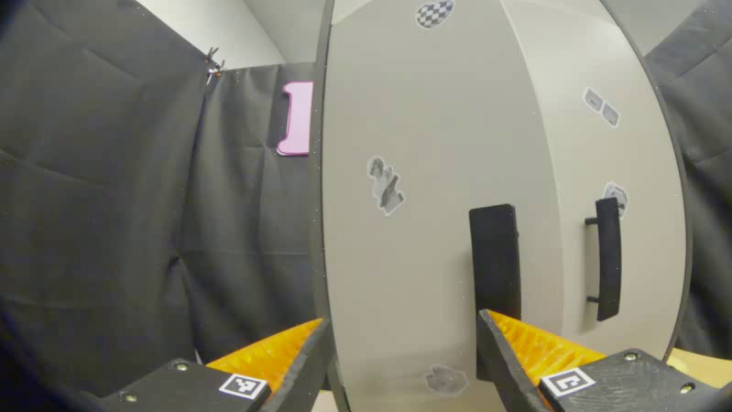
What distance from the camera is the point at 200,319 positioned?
2.514 ft

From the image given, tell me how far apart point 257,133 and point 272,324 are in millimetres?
675

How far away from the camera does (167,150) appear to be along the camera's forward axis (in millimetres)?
781

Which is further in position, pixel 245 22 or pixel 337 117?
pixel 245 22

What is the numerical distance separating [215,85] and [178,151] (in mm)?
359

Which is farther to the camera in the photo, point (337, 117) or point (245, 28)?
point (245, 28)

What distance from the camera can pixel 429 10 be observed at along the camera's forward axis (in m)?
0.251

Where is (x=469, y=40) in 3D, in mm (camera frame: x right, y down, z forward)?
(94, -174, 220)

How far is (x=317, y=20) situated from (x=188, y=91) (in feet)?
5.996

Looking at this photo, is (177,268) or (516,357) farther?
(177,268)

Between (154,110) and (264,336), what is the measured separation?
2.832ft

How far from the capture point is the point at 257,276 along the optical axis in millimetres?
787

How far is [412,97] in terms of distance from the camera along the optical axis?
0.265 meters

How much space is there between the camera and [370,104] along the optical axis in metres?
0.300

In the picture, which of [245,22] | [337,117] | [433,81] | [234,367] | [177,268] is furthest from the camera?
[245,22]

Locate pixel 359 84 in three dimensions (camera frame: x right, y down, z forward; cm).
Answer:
(-1.0, -15.9, 31.3)

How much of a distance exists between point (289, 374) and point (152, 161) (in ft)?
3.023

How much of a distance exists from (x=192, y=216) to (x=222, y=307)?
33.3 centimetres

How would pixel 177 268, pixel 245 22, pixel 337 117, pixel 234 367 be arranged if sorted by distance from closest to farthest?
pixel 234 367
pixel 337 117
pixel 177 268
pixel 245 22

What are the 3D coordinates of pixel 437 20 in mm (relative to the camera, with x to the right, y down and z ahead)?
(71, -221, 244)

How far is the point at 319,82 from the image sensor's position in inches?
13.78

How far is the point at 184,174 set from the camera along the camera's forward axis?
84.6 centimetres

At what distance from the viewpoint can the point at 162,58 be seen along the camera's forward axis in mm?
726
